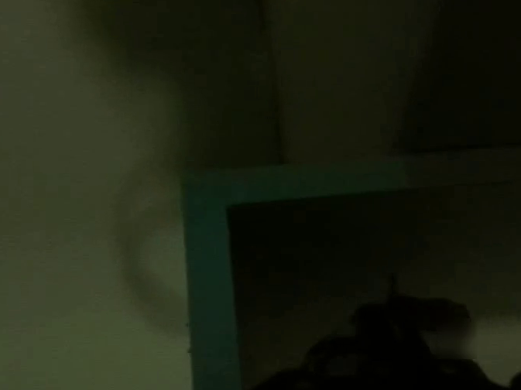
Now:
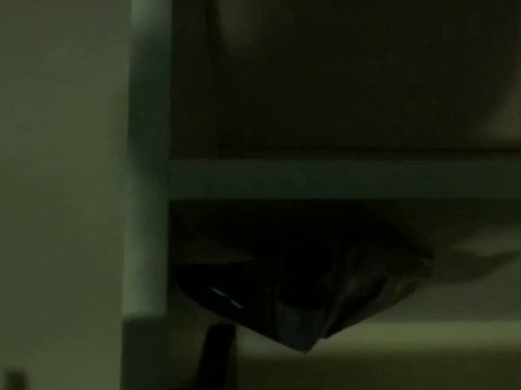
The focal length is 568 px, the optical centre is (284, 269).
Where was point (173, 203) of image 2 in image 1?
moved
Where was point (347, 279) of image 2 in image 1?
moved
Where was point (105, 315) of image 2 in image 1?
out of view
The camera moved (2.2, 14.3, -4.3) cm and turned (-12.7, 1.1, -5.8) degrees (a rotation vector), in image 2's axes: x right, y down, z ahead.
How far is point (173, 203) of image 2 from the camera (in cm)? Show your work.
In image 1: it moved, so can't triangulate
Depth by eye ≈ 17.6 cm
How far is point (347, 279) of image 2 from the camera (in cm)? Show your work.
In image 1: it moved, so can't triangulate
Depth by eye ≈ 19.3 cm
